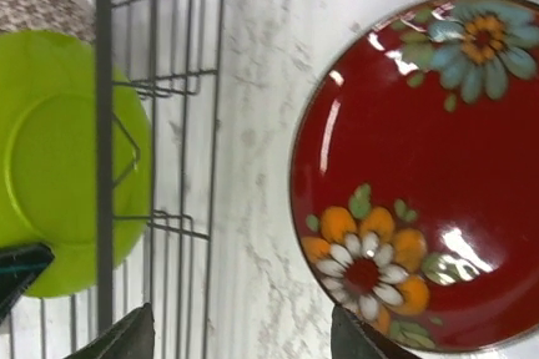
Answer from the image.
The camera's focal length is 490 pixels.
Q: Gripper pointing at the red plate located at (463, 183) with under 4 cm of offset from its axis? True or false?
A: False
Q: Question for the scene: gripper goes 50 cm ahead in its facing direction — is the bowl located at (33, 3) still beyond it? True or false?
A: False
Q: Where's the bowl located at (33, 3) relative to the claw, left or right?
A: Left, judging by the image.
Q: Are the gripper fingertips closer than 8.3 cm to the lime-green plate located at (8, 140)? True or false?
A: False
